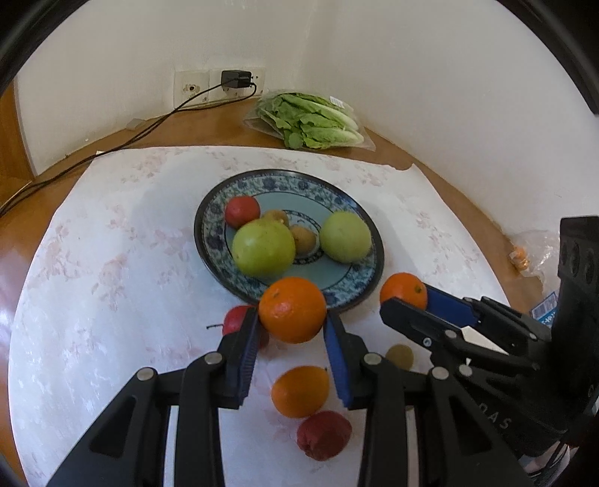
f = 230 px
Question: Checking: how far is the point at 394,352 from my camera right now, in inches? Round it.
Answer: The point at 394,352 sits about 6 inches away.

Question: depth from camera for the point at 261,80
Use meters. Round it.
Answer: The camera is 0.50 meters from the point at 261,80.

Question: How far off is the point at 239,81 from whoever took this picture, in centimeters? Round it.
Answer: Somewhere near 39 centimeters.

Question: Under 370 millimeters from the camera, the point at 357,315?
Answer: Yep.

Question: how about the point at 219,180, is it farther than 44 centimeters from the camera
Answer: Nope.

